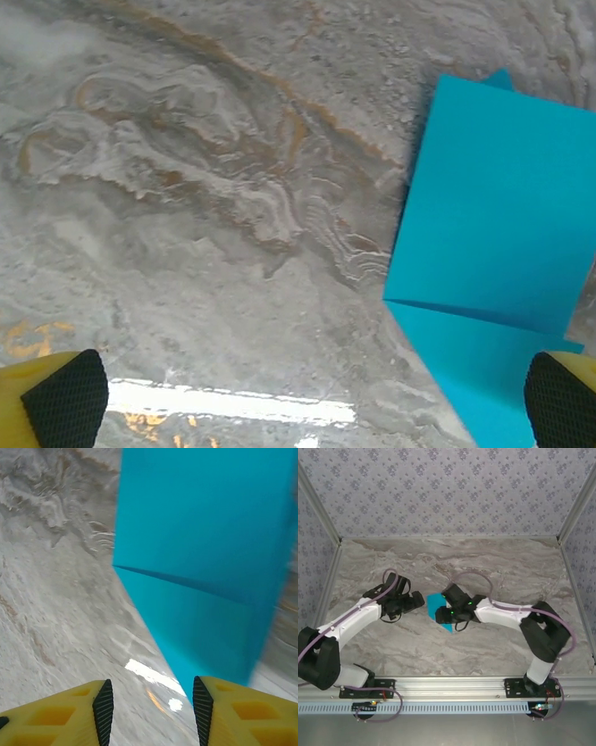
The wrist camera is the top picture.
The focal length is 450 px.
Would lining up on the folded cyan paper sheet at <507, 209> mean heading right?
Yes
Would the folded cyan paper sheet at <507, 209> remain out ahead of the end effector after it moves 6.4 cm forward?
Yes
